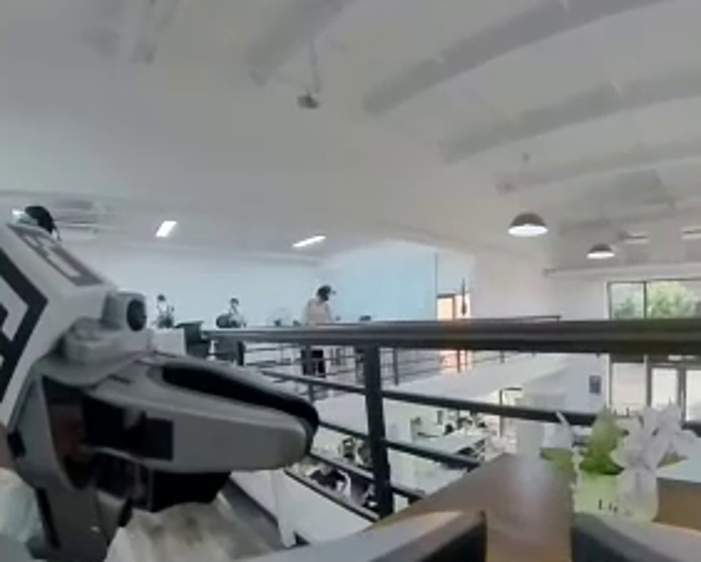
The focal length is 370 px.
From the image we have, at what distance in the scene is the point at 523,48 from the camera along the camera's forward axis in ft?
10.26

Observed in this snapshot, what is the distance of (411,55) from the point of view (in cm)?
357.7

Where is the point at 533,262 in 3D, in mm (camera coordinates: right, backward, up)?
(2941, -5716, 374)

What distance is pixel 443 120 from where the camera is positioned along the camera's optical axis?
453.9cm

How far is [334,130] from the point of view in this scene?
4939 millimetres

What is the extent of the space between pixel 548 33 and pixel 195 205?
4.38 m

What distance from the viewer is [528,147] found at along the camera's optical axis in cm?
459.4

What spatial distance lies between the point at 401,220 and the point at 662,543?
5.51 metres

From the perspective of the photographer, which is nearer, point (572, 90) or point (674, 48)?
point (674, 48)

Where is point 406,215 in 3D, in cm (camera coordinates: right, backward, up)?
(75.8, -544.7, 94.8)

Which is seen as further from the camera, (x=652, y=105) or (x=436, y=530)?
(x=652, y=105)

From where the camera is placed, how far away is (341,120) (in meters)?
4.82

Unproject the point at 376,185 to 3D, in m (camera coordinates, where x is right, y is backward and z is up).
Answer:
(0.317, -5.356, 1.323)

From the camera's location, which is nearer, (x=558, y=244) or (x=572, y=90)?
(x=572, y=90)

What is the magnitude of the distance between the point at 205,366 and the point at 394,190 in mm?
5363

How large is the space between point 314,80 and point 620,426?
14.398ft

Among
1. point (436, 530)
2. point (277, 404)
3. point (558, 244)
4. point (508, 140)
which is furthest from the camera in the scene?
point (558, 244)

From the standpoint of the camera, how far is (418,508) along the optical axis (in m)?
0.55

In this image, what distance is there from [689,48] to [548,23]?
1.38 metres

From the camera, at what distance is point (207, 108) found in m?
4.30

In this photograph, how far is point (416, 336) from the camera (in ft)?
3.77

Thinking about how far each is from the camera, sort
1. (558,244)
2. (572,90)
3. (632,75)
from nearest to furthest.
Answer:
(632,75) < (572,90) < (558,244)

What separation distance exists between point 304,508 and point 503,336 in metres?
1.60
